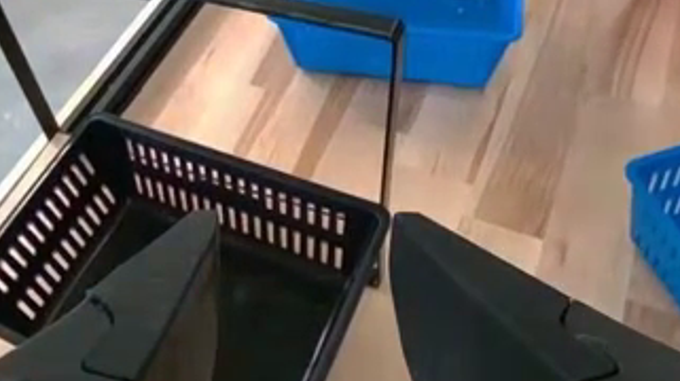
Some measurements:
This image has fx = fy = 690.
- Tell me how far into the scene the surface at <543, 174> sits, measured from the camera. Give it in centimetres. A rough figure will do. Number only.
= 42
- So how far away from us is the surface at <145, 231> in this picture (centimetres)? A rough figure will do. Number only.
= 35
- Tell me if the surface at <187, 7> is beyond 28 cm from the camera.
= Yes.
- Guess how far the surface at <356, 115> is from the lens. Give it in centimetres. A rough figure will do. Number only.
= 45
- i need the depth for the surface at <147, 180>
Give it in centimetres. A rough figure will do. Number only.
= 35
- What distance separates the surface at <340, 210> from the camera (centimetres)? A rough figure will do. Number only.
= 31
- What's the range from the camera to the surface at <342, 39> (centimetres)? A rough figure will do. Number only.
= 44
